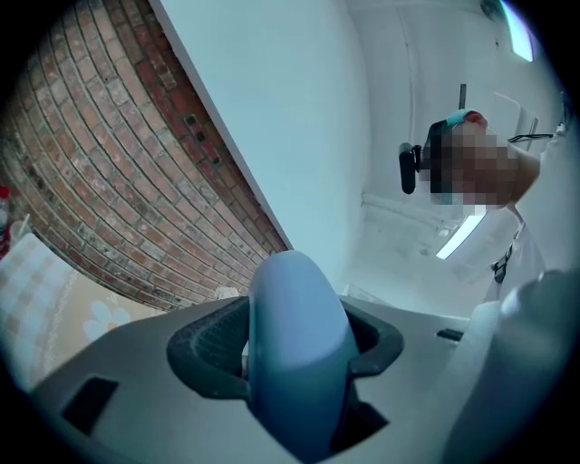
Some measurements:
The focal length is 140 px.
> From the camera, how far is pixel column 363, row 142 (metres)?
1.41 metres
> Depth reading at pixel column 169, row 212 (metres)?
0.47 metres
> Pixel column 341, row 222 — depth (metres)?
1.64 metres
